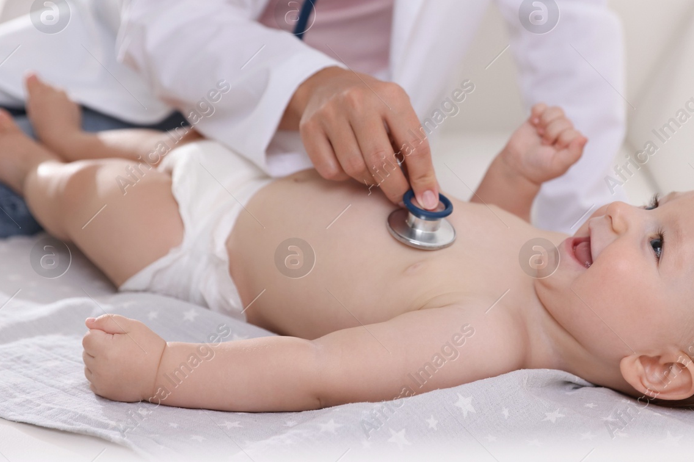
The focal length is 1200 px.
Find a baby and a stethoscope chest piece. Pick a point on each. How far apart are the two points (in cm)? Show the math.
Baby: pixel (421, 307), depth ≈ 76.2 cm
Stethoscope chest piece: pixel (422, 224), depth ≈ 79.3 cm
Offset in the image plane ≈ 5.1 cm
Depth offset = 79.3 - 76.2 = 3.1 cm
Total distance = √(offset in the image plane² + depth offset²) = √(5.1² + 3.1²) = 6.0 cm
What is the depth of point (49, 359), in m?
0.736
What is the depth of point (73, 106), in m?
1.022
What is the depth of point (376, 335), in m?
0.718
